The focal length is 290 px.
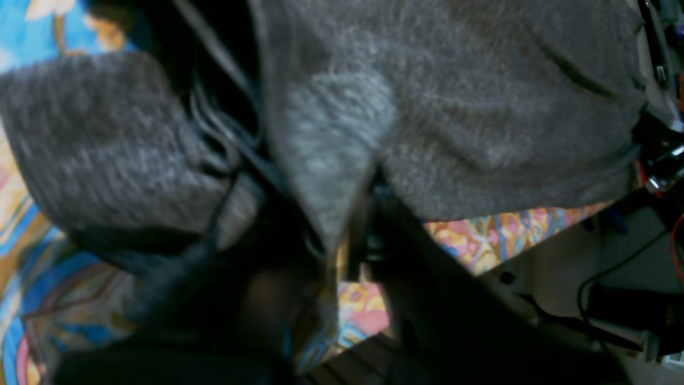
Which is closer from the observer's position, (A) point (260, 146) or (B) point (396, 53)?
(A) point (260, 146)

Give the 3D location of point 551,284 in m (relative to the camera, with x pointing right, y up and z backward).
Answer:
(0.718, -0.314, -1.013)

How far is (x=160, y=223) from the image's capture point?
0.087 metres

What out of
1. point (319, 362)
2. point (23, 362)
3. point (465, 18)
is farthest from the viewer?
point (465, 18)

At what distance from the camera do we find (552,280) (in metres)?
1.007

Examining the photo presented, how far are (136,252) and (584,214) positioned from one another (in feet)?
1.240

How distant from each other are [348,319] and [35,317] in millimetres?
106

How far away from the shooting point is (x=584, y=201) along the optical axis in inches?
10.80

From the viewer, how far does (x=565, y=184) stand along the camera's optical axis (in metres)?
0.244

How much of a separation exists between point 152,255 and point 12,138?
0.044 meters

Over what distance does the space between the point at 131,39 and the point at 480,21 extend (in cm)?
18.5

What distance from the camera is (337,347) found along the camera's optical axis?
5.20 inches

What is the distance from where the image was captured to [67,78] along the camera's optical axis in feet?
0.251

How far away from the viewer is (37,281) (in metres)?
0.079

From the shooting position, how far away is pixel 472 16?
0.177 meters

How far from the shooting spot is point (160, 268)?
0.282 ft

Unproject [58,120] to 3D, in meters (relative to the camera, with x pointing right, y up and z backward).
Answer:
(-0.076, 0.020, -0.075)

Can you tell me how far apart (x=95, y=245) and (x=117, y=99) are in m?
0.042

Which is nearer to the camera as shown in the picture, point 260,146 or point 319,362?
point 260,146

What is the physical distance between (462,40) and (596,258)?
3.842 ft

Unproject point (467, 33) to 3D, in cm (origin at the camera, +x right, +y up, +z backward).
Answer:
(7.2, 9.7, -17.4)

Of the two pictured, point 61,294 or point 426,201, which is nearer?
point 61,294

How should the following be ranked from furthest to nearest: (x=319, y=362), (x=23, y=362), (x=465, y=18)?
(x=465, y=18), (x=319, y=362), (x=23, y=362)
